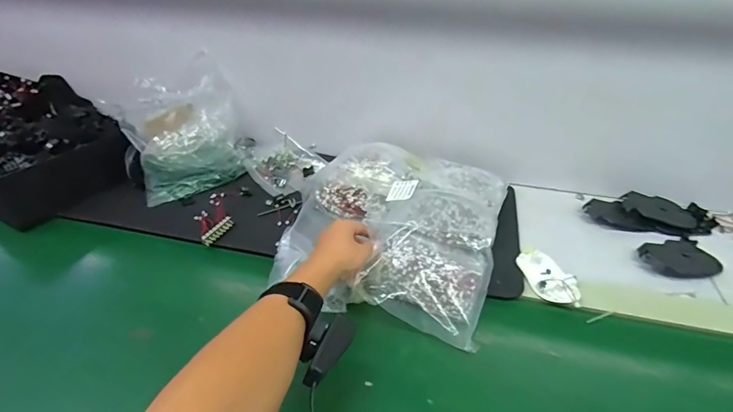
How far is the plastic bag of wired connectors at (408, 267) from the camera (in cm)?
62.5
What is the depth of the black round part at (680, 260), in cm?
61.9
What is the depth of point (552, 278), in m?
0.58
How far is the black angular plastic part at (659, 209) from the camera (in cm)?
69.7
